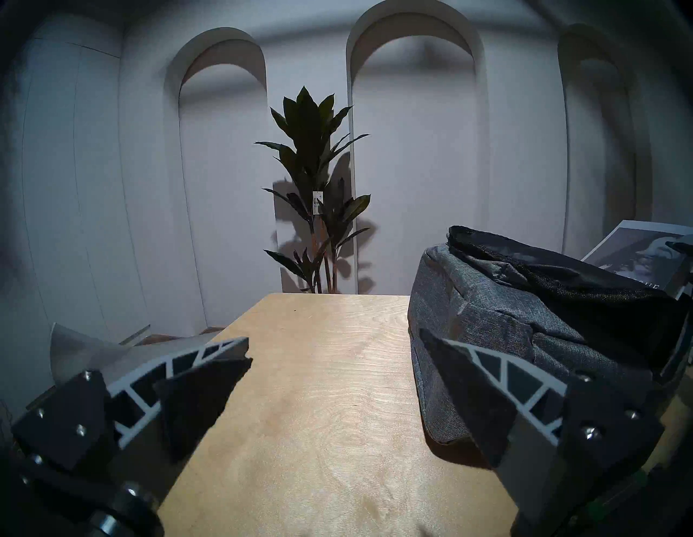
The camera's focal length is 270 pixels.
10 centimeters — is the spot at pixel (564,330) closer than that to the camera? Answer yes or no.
No.
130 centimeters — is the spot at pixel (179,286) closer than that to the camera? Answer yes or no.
No.
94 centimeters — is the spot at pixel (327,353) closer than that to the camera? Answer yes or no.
Yes.
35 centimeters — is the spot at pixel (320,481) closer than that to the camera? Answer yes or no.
Yes.
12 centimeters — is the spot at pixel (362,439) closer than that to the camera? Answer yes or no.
No.
